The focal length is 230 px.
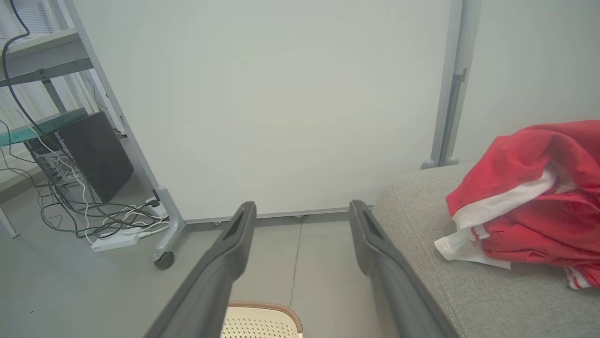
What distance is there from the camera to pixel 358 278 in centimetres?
65.6

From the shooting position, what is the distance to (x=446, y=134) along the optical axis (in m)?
0.701

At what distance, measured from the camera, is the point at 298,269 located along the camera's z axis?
0.716 meters

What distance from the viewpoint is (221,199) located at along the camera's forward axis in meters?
0.866

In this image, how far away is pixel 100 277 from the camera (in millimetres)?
815

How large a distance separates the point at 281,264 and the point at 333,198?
0.933 ft

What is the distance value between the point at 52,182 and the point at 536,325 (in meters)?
1.832

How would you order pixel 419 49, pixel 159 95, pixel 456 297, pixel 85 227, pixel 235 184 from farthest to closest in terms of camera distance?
pixel 85 227, pixel 235 184, pixel 159 95, pixel 419 49, pixel 456 297

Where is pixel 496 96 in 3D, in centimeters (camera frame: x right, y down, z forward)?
(56.3, -21.0, 63.7)

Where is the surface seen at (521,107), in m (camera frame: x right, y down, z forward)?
(0.649, -0.183, 0.645)

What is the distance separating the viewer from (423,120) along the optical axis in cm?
68.3

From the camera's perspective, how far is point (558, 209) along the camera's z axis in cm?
19.2

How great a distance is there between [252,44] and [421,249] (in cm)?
60.1

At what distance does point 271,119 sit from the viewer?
0.707m

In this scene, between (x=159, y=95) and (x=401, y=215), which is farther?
(x=159, y=95)

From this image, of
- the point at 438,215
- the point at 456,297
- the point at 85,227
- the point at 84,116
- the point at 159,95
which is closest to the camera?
the point at 456,297

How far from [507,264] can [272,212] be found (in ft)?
2.366

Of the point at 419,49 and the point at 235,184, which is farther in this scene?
the point at 235,184

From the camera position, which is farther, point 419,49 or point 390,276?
point 419,49

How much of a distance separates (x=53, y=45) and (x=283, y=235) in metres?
0.938

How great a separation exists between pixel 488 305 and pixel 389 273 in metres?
0.248

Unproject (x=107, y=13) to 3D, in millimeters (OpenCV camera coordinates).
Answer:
(-499, -413, 581)

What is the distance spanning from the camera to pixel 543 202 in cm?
19.9
